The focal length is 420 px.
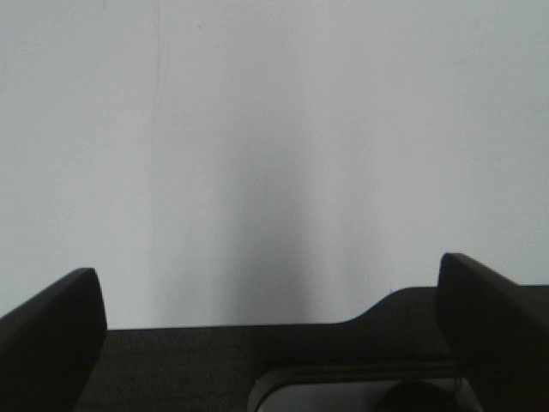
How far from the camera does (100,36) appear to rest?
30.8cm

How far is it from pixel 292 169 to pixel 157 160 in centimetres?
9.8

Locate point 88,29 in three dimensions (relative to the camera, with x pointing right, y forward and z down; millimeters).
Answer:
(-132, 307, -113)

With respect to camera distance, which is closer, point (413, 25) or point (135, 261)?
point (135, 261)

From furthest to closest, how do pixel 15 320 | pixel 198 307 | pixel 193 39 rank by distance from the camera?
pixel 193 39 > pixel 198 307 > pixel 15 320

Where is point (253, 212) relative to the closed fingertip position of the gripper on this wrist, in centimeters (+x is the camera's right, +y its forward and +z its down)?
(-1.4, 18.5, -1.4)

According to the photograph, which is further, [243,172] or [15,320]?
[243,172]

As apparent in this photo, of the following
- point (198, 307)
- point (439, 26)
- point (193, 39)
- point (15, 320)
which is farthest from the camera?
point (439, 26)

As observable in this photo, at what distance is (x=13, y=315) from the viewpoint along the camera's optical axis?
9.2 centimetres

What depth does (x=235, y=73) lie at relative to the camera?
31.8 centimetres

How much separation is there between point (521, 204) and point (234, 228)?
0.733 ft

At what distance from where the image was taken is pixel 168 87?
310 millimetres

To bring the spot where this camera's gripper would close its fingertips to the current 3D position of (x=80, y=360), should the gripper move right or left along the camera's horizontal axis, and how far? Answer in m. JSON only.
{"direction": "left", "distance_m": 0.048}

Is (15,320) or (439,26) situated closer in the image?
(15,320)

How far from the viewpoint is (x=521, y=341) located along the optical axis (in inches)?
3.39

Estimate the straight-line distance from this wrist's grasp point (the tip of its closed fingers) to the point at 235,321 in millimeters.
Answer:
183

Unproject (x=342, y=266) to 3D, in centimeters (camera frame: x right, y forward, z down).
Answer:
(5.1, 30.8, 5.8)

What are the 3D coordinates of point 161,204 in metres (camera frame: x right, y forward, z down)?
(-0.078, 0.298, 0.012)

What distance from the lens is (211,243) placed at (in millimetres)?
298

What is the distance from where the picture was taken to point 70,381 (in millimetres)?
102

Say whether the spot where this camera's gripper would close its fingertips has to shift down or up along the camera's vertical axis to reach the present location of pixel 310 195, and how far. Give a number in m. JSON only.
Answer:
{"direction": "up", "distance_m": 0.026}

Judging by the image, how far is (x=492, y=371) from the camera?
9.7 centimetres

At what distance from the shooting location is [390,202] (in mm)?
320

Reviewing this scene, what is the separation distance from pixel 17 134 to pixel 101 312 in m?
0.23

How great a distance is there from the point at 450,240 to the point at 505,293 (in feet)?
0.80

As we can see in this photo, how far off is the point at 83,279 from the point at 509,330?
10.1 cm

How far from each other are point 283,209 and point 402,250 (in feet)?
0.31
